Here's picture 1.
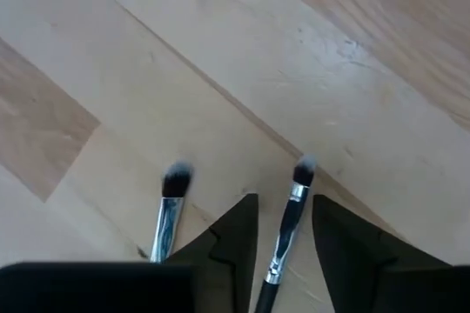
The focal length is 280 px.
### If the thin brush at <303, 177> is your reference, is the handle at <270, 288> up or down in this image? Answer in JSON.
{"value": "down"}

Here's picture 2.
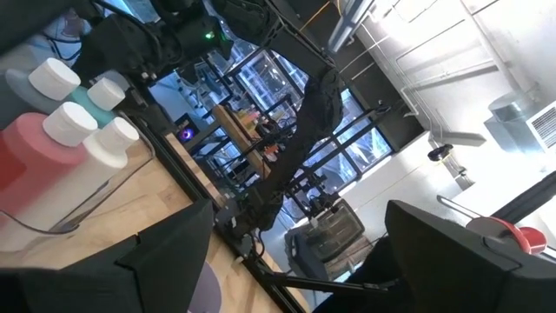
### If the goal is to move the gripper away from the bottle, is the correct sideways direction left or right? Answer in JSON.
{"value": "right"}

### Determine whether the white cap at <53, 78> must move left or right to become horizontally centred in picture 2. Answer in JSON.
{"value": "right"}

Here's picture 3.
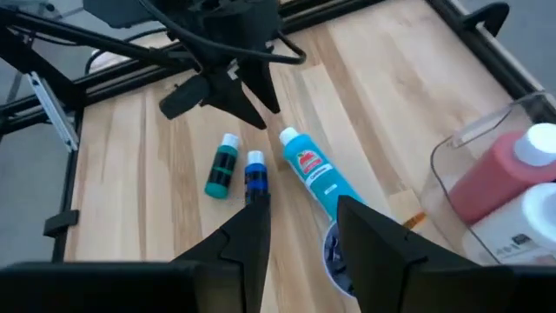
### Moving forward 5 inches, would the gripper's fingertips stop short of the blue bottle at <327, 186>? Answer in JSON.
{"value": true}

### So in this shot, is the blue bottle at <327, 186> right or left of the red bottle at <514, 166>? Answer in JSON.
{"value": "left"}

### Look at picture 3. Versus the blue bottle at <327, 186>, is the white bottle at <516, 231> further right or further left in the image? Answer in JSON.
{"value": "right"}

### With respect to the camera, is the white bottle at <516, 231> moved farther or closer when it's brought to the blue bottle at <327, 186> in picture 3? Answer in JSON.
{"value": "farther"}

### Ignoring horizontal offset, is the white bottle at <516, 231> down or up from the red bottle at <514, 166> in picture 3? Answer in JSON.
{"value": "down"}

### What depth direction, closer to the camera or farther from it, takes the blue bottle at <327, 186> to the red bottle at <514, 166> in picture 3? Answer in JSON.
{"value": "closer"}

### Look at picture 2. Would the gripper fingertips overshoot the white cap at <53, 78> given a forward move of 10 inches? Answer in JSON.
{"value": true}

